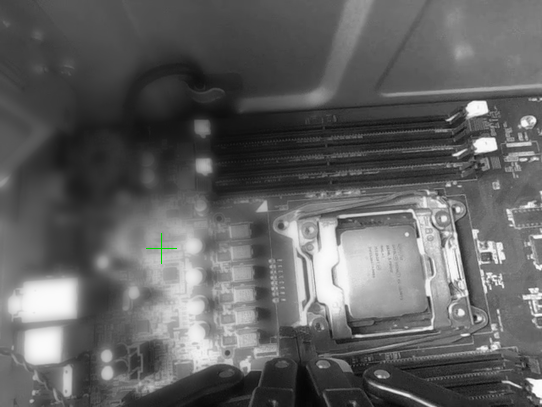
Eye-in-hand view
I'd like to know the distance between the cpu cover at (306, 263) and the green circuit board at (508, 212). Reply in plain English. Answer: A straight line from the cpu cover at (306, 263) to the green circuit board at (508, 212) would be 4.5 in long.
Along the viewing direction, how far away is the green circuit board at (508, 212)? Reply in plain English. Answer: From the lens, the green circuit board at (508, 212) is about 7.0 in away.
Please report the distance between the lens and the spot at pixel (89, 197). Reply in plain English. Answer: Seen from the camera, the spot at pixel (89, 197) lies at a depth of 6.9 in.
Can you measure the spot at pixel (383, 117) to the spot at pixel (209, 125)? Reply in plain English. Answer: Straight-line distance, the spot at pixel (383, 117) to the spot at pixel (209, 125): 3.8 in.
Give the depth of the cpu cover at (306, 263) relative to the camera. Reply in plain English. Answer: From the viewpoint of this photo, the cpu cover at (306, 263) is 6.5 in away.
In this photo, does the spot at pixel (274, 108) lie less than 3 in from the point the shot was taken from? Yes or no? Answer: no
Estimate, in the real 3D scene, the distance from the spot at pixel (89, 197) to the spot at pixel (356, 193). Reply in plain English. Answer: The real-world distance between the spot at pixel (89, 197) and the spot at pixel (356, 193) is approximately 5.6 in.
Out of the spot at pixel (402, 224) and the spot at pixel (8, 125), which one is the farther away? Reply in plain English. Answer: Of the spot at pixel (402, 224) and the spot at pixel (8, 125), the one farther from the camera is the spot at pixel (402, 224).
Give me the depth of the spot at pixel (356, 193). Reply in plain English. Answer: The range from the camera to the spot at pixel (356, 193) is 7.0 in.
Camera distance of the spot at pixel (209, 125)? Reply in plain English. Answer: The camera sees the spot at pixel (209, 125) at a depth of 6.5 in.
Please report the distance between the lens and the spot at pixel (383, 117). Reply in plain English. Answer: The spot at pixel (383, 117) is at a depth of 7.4 in.
